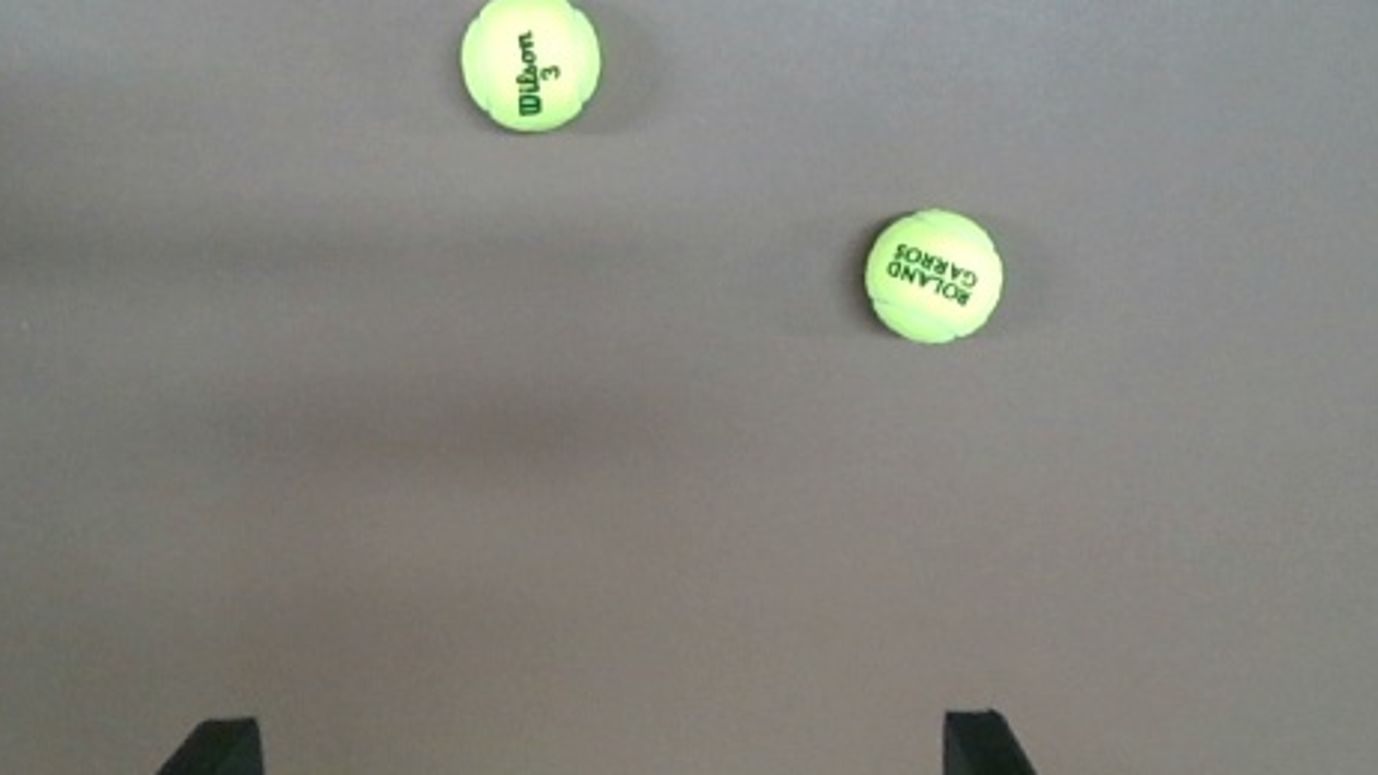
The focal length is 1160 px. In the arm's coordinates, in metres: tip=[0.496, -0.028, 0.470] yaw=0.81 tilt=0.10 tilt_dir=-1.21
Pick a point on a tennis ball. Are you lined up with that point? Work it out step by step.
Tennis ball: at (532, 49)
Going straight down, the gripper lands at: (690, 244)
Error right in the picture ≈ -0.073 m
Error up in the picture ≈ 0.103 m
Picture right, in the arm's axes = (cos(yaw), sin(yaw)) = (cos(0.81), sin(0.81)) = (0.689, 0.724)
Picture up, in the arm's axes = (-sin(yaw), cos(yaw)) = (-0.724, 0.689)
Move = error right · picture right + error up · picture up = -0.073 · (0.689, 0.724) + 0.103 · (-0.724, 0.689) = (-0.125, 0.018) m
Target = tip + move = (0.496, -0.028) + (-0.125, 0.018) = (0.371, -0.010) m
Distance to move = √((-0.125)² + 0.018²) = 0.126 m
Lined up (within 0.02 m)? 0.126 ≥ 0.02, so no
